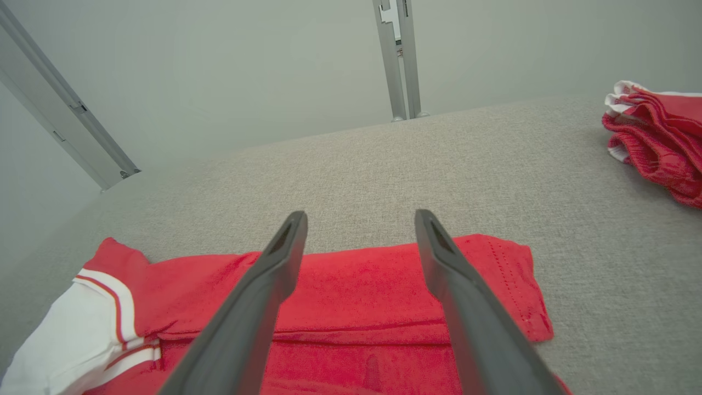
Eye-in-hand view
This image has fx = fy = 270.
Question: Tell me which of pixel (344, 249) and pixel (586, 305) sits nearer to the lens. Use a full sentence.
Answer: When pixel (344, 249) and pixel (586, 305) are compared by distance to the camera, the closer is pixel (586, 305).

Question: Give me the depth of pixel (112, 79). (Unit: inches) Use a full sentence.
Answer: The scene depth at pixel (112, 79) is 30.6 in.

Question: Please compute the straight-line distance between pixel (310, 164) and pixel (344, 249). (Unit: inches) Use a full sentence.
Answer: As the crow flies, pixel (310, 164) to pixel (344, 249) is 6.8 in.

Question: Compare the depth of pixel (422, 34) and pixel (310, 164); which is closer to the camera? Use a full sentence.
Answer: Pixel (422, 34) and pixel (310, 164) differ in depth, and the closer of them is pixel (310, 164).

